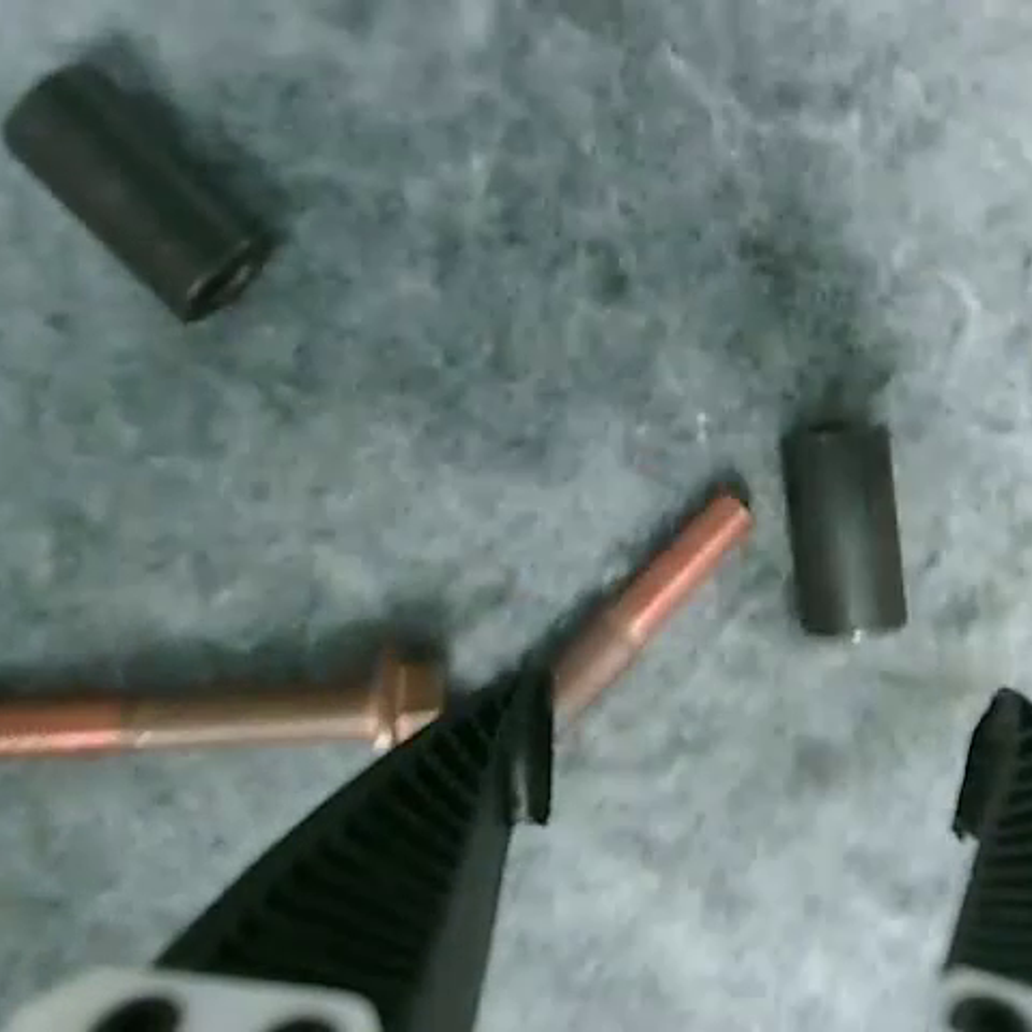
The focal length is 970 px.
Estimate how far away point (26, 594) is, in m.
0.15
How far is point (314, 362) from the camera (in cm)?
15.5
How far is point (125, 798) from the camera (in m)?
0.15
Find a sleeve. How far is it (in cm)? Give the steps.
Location: (843, 527)
Edges: (832, 421), (853, 637)
Span in the image = sqrt((853 - 832)^2 + (637 - 421)^2) = 217 px
Physical span: about 3.6 cm
Distance from the camera = focal length * physical span / span in the image = 970 * 3.6 / 217 = 16.1 cm
